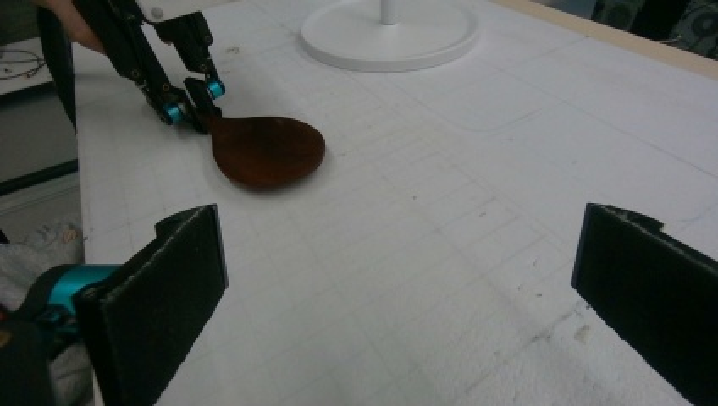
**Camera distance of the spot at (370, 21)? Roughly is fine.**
Approximately 17 inches.

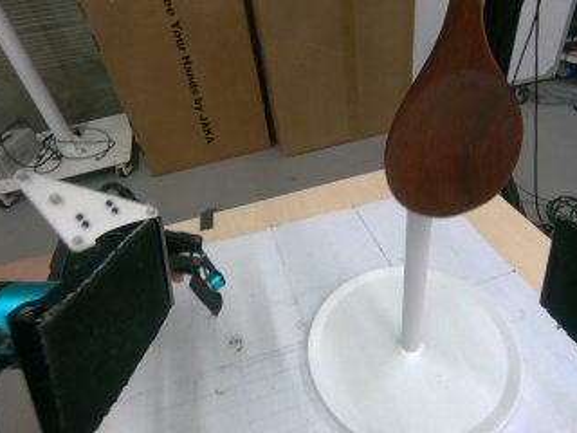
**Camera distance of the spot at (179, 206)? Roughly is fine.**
Approximately 70 inches.

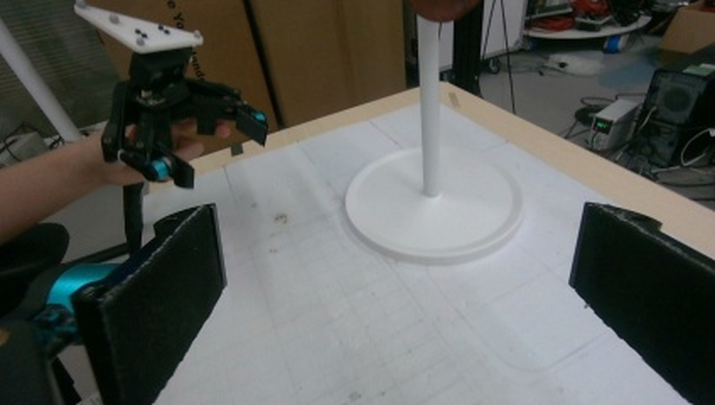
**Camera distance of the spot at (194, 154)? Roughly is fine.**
Approximately 15 inches.

